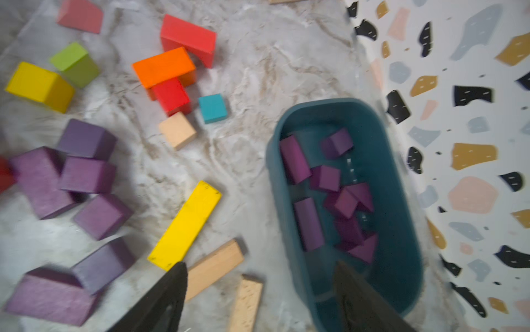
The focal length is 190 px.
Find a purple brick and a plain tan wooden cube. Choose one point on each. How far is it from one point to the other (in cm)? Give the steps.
Purple brick: pixel (48, 199), depth ≈ 16.9 cm
Plain tan wooden cube: pixel (177, 129), depth ≈ 20.8 cm
Gap across the image ≈ 12.1 cm
Depth gap = 20.8 − 16.9 = 3.9 cm
Distance = √(gap across the image² + depth gap²) = √(12.1² + 3.9²) = 12.7 cm
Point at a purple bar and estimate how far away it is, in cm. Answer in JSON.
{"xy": [310, 227], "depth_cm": 24.0}
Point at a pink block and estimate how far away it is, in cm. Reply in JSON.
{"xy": [80, 14], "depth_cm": 20.1}
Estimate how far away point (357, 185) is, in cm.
25.6
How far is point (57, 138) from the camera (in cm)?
19.0
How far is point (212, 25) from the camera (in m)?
0.262
